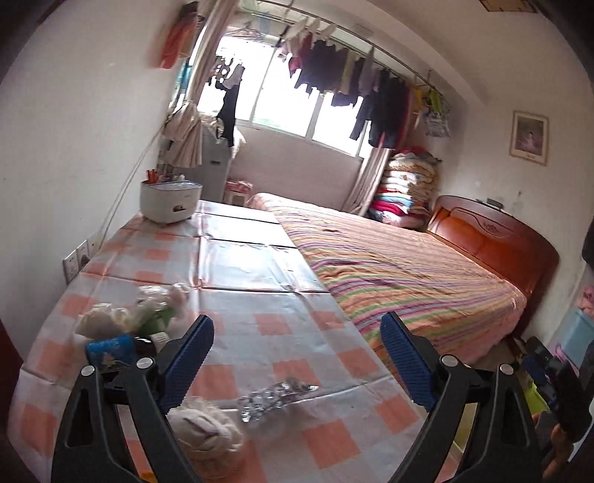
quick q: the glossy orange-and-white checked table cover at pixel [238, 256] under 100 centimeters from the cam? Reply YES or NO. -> YES
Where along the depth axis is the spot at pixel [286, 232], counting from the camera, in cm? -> 91.1 centimeters
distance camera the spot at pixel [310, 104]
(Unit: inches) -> 96.3 inches
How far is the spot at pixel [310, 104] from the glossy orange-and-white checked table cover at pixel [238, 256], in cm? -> 266.8 centimeters
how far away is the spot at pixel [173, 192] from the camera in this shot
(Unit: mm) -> 573 millimeters
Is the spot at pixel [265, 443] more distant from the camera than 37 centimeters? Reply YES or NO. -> NO
